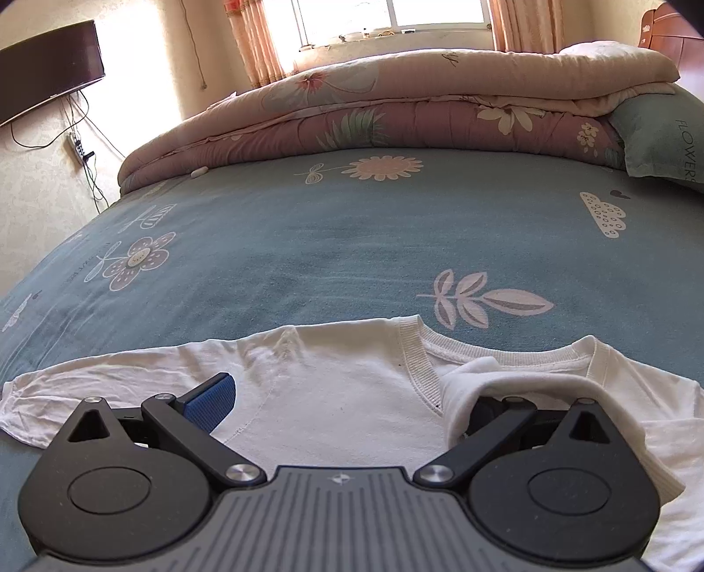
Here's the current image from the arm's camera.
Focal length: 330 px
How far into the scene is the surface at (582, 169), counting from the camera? approximately 46.4 cm
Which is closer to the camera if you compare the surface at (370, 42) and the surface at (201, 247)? the surface at (201, 247)
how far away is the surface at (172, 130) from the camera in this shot approximately 91.8 cm
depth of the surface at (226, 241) approximately 45.9 cm
